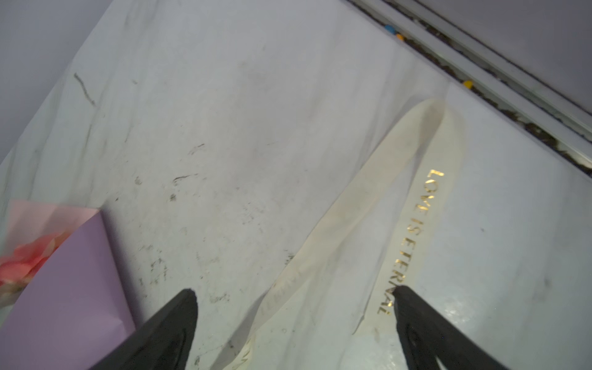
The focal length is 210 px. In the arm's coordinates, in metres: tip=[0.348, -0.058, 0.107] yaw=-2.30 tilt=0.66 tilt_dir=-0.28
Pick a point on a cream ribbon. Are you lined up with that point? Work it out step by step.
Cream ribbon: at (430, 122)
Where the gripper would land if it went straight down: (323, 253)
Error right in the image ≈ 0.089 m
Error up in the image ≈ 0.102 m
Image right, in the arm's axes = (cos(yaw), sin(yaw)) = (cos(-2.30), sin(-2.30)) = (-0.666, -0.746)
Image up, in the arm's axes = (-sin(yaw), cos(yaw)) = (0.746, -0.666)
Move = error right × image right + error up × image up = 0.089 × (-0.666, -0.746) + 0.102 × (0.746, -0.666) = (0.017, -0.134) m
Goal = tip + move = (0.348, -0.058) + (0.017, -0.134) = (0.365, -0.192) m
Distance to move = √(0.017² + (-0.134)²) = 0.135 m
Lined up (within 0.02 m)? 0.135 ≥ 0.02, so no
